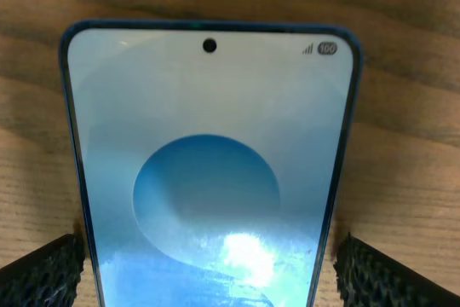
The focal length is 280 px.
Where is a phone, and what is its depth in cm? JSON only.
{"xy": [211, 102], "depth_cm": 7.7}
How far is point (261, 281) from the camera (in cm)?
10.0
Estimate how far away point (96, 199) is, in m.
0.088
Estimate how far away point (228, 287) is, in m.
0.100
